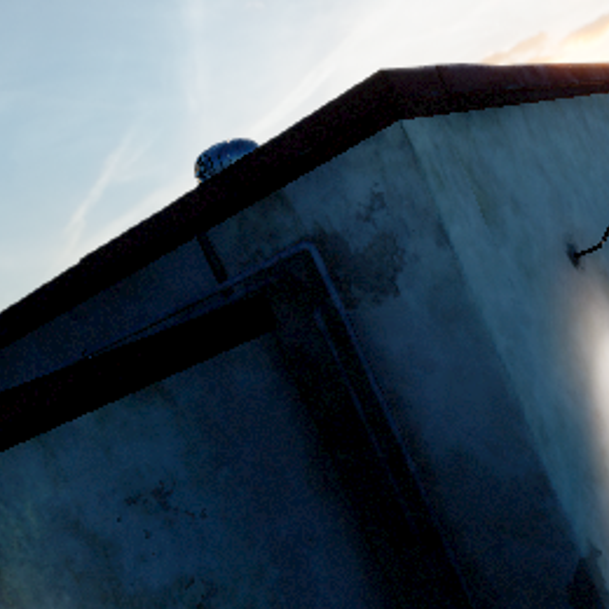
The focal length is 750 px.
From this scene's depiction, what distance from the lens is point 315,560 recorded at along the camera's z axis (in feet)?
16.3

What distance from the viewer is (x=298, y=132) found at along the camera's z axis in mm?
4650

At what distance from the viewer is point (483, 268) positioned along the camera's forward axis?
176 inches

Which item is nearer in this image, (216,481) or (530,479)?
(530,479)

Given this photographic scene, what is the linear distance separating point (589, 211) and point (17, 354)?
5271 mm

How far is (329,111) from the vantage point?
14.7ft

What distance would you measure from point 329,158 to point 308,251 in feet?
2.16

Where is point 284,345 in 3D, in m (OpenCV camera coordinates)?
(-0.11, 0.30, 5.34)

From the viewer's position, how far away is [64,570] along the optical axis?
3.92 metres

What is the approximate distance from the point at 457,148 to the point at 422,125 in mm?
345

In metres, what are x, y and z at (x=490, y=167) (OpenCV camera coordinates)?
(1.24, -0.90, 4.92)

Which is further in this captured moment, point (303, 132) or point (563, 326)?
point (563, 326)

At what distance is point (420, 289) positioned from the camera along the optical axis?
14.8 ft

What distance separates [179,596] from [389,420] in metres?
1.61

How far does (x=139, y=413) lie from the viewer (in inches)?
176

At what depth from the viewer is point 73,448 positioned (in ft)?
13.7

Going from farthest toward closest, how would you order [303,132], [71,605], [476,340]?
[303,132] → [476,340] → [71,605]

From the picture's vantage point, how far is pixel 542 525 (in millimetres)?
4392

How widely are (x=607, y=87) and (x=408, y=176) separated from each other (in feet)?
12.4

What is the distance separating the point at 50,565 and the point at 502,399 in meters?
2.56

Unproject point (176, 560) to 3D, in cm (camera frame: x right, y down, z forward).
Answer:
(-70, 145, 432)

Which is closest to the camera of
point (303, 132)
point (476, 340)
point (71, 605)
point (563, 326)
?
point (71, 605)

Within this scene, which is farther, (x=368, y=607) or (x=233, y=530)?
(x=368, y=607)
